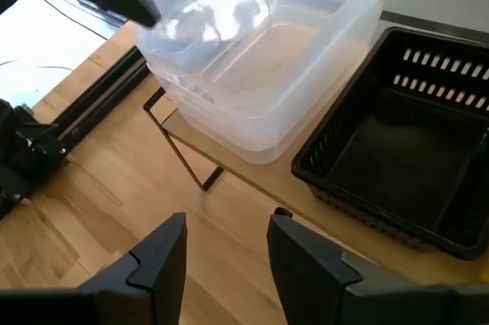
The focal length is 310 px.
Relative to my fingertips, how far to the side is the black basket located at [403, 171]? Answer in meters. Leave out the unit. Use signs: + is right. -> 0.154
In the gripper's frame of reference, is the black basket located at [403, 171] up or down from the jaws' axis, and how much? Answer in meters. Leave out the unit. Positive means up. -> -0.031
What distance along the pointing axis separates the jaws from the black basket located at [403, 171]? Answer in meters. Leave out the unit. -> 0.137
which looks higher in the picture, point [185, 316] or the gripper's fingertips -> the gripper's fingertips
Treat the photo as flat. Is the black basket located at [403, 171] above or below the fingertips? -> above
